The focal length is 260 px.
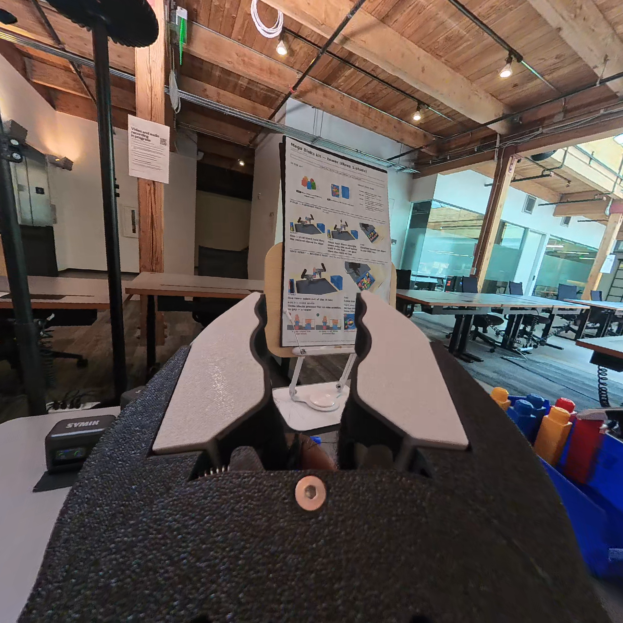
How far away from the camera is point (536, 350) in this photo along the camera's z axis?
13.157 ft

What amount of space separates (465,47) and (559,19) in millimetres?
936

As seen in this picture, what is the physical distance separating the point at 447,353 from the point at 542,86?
16.940 ft

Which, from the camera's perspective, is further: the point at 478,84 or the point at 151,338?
the point at 478,84

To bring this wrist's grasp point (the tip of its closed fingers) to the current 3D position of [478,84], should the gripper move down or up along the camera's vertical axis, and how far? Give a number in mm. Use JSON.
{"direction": "up", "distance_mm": 2948}

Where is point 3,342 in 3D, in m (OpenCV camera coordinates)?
(-1.899, 0.193, 1.613)

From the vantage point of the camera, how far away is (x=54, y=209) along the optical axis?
195.03 inches

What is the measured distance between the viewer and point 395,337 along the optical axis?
94 mm

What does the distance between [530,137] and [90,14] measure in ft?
16.308

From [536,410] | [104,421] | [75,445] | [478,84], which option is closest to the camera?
[75,445]

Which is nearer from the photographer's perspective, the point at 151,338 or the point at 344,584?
the point at 344,584

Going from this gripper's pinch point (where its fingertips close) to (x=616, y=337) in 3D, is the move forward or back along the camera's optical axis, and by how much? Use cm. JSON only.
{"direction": "forward", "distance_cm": 159.7}

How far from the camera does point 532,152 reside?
3841 mm

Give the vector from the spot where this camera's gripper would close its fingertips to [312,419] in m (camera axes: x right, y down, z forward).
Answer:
(0.003, 0.245, 0.430)

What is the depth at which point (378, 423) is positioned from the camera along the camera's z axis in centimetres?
6.7

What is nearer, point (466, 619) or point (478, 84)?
point (466, 619)

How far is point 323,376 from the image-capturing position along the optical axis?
7.709 ft

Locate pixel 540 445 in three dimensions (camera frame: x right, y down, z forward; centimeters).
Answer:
(42.8, 25.0, 48.8)

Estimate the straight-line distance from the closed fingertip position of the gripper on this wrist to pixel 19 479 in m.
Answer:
0.518

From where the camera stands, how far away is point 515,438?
2.45 inches

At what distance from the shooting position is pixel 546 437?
481 mm

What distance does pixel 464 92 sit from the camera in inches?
133.35

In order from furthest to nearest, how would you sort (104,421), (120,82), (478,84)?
(120,82), (478,84), (104,421)

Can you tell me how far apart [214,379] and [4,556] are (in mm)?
429

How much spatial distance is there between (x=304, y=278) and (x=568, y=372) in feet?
13.976

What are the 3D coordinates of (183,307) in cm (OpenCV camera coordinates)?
(-79.5, -2.5, 162.3)

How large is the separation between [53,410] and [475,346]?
4.510 metres
